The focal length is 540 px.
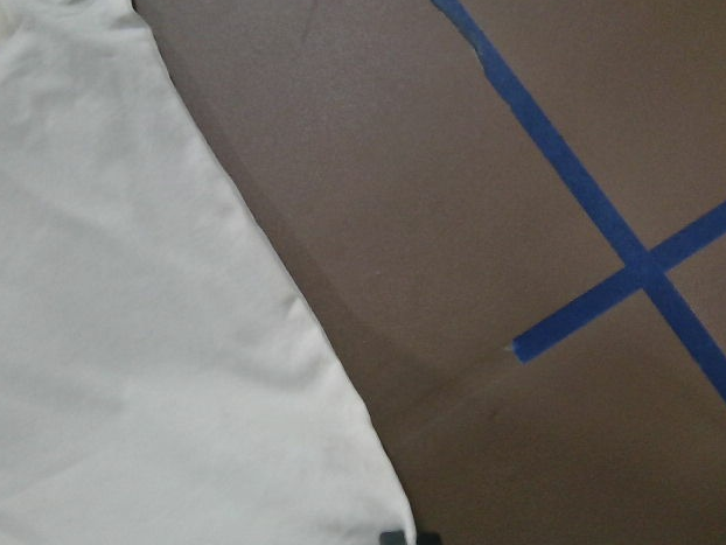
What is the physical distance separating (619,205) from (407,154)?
8.6cm

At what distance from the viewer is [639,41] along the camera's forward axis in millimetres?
219

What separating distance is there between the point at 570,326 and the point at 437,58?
0.403ft

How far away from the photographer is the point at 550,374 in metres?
0.206

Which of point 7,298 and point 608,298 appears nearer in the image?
point 608,298

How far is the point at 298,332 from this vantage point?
21.1 cm

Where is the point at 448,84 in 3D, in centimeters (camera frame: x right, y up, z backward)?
(3.6, 7.9, -22.6)

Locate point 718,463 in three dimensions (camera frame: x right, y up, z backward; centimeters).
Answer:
(13.0, -7.0, -19.6)

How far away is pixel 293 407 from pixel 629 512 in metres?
0.129

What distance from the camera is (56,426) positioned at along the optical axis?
0.221 metres

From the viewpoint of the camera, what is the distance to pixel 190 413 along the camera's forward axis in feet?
0.699

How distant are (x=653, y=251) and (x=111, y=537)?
0.239m

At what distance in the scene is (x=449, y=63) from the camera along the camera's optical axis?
0.227m

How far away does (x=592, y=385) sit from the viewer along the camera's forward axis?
8.03 inches

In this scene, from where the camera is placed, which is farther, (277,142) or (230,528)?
(277,142)

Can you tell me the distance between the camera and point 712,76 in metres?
0.214

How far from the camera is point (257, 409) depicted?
0.207 metres

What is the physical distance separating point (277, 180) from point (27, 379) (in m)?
0.134

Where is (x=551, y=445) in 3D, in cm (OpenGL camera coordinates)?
(7.1, -6.5, -20.3)
